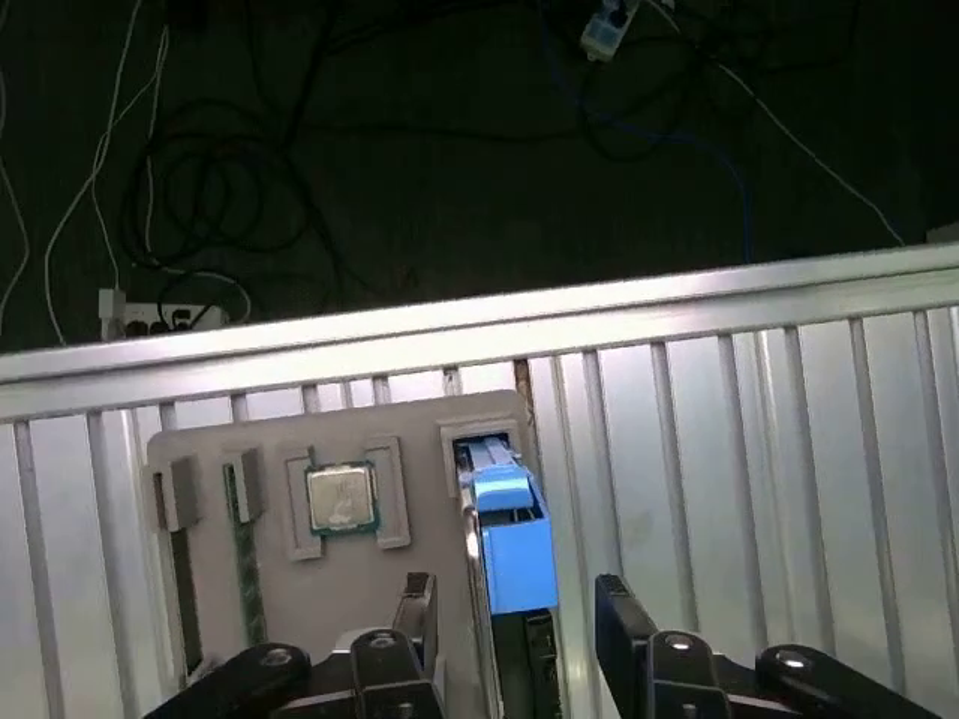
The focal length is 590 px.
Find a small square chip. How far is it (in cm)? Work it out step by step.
Position in the image: (340, 490)
Edges: (338, 465), (344, 532)
Apparent size = √((344 − 338)² + (532 − 465)²) = 67 px
Actual size ≈ 3.6 cm
Depth = focal length × actual size ÷ apparent size = 590 × 3.6 ÷ 67 = 31.7 cm
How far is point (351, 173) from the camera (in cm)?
115.1
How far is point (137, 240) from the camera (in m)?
1.147
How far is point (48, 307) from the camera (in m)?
1.143
